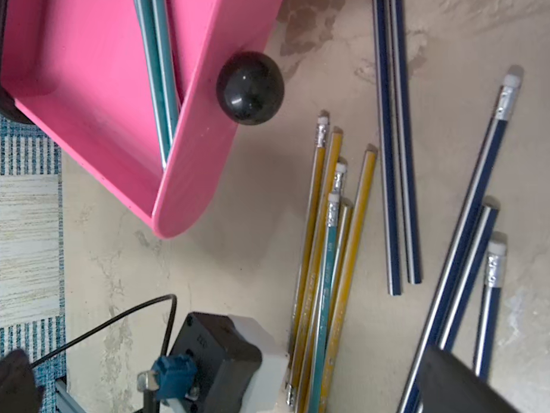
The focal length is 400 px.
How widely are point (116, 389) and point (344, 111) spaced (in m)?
0.490

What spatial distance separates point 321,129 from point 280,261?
100 millimetres

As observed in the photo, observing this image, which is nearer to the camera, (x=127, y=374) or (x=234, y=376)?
(x=234, y=376)

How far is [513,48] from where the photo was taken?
0.644 feet

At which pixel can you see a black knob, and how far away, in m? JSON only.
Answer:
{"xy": [248, 87], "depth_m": 0.168}

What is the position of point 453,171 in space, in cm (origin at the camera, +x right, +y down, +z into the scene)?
(9.1, -1.9, 22.2)

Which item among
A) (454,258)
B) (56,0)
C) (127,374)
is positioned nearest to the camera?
(454,258)

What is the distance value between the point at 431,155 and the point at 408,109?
2.7 centimetres

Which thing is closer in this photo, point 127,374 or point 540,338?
point 540,338

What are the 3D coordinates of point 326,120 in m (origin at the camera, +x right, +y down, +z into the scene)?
(0.033, -0.055, 0.272)

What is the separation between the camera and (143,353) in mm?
497

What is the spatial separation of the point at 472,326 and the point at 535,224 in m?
0.057

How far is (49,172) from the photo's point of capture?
0.756 metres

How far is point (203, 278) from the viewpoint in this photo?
394 mm

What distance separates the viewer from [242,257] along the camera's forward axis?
34.9 centimetres

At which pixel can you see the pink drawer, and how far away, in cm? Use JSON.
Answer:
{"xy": [81, 9], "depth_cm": 24.2}

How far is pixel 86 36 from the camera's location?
246 mm

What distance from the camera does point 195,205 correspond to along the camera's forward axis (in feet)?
0.724

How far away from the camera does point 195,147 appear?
0.627 feet
